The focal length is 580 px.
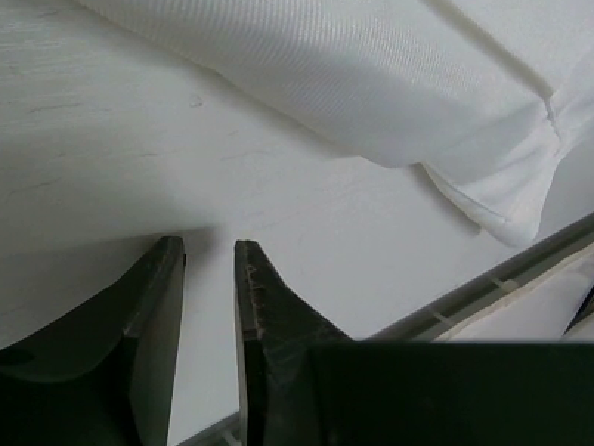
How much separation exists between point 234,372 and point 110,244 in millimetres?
87

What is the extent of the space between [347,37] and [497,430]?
10.8 cm

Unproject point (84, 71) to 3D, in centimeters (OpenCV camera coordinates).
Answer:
(-4.0, -2.9, 10.5)

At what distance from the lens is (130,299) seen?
0.10m

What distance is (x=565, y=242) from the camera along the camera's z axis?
15.22 inches

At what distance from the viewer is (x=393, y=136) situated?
16.5 centimetres

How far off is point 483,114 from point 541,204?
0.09 metres

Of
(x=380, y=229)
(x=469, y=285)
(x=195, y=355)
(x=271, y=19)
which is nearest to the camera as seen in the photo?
(x=271, y=19)

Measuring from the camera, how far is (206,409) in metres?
0.20

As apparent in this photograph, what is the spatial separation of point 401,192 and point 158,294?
4.87 inches

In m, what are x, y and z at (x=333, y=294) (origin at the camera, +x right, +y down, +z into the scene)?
(0.013, 0.026, 0.220)

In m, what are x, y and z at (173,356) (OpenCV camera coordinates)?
(-0.029, 0.031, 0.135)

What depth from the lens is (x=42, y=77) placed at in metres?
0.10

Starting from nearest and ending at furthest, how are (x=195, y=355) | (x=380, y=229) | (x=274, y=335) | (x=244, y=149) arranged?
(x=274, y=335)
(x=244, y=149)
(x=195, y=355)
(x=380, y=229)

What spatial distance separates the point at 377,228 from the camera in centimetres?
21.4

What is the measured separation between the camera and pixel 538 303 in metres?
0.40

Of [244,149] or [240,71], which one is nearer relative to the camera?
[240,71]

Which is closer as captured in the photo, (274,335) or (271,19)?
(274,335)

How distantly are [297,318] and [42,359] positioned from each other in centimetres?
3.9

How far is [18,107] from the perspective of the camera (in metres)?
0.10

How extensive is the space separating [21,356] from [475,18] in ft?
0.46

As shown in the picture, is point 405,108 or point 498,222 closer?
point 405,108

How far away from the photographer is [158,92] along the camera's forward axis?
119 millimetres
